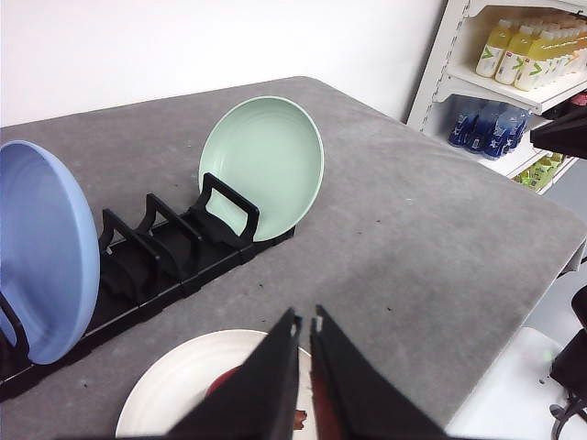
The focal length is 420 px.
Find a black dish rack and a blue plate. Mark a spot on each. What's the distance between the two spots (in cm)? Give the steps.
Black dish rack: at (151, 270), depth ≈ 44.9 cm
Blue plate: at (49, 256), depth ≈ 40.0 cm
Difference in the image plane ≈ 8.1 cm
Depth difference = 44.9 - 40.0 = 4.9 cm
Total distance = √(difference in the image plane² + depth difference²) = √(8.1² + 4.9²) = 9.5 cm
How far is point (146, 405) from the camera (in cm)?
37.8
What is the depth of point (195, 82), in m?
0.94
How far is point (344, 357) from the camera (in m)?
0.09
